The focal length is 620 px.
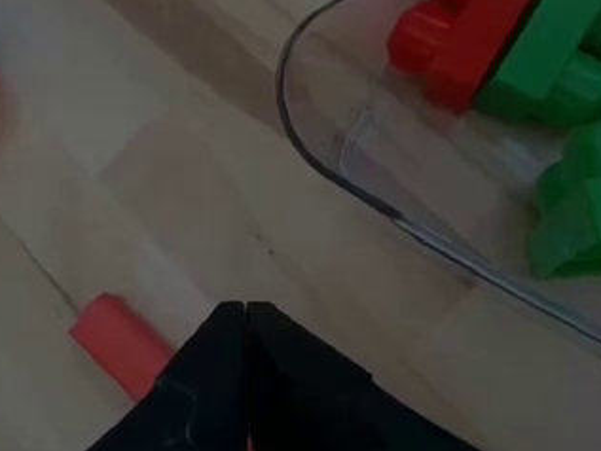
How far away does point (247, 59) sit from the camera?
0.28m

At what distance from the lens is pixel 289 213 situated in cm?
27.2

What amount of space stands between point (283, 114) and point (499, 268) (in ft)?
0.36

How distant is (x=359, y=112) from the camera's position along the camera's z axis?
27.6cm

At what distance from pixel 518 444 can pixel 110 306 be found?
0.17 metres

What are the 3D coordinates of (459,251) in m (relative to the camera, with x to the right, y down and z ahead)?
(0.063, 0.010, 0.265)

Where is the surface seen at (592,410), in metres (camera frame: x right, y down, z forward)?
(0.108, 0.070, 0.255)

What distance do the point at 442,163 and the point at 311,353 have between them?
0.20m

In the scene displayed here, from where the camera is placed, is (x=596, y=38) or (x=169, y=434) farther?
(x=596, y=38)

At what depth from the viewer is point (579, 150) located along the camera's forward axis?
216 mm

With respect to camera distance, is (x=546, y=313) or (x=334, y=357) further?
(x=546, y=313)

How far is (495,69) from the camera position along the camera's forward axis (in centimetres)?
24.7

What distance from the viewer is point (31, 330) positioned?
271 mm

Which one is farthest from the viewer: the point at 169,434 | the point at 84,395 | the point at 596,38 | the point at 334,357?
the point at 84,395

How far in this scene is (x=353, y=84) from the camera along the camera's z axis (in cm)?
27.8

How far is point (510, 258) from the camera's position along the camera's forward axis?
0.26m

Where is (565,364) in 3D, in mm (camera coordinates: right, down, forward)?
(99, 53, 257)

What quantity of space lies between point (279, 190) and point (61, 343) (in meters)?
0.12

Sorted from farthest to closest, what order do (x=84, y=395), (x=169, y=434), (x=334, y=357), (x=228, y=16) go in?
1. (x=228, y=16)
2. (x=84, y=395)
3. (x=334, y=357)
4. (x=169, y=434)

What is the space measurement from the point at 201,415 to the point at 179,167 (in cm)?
22.3

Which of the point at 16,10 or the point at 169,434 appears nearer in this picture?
the point at 169,434

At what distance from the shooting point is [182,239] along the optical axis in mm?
273

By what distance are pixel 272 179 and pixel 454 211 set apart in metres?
0.08
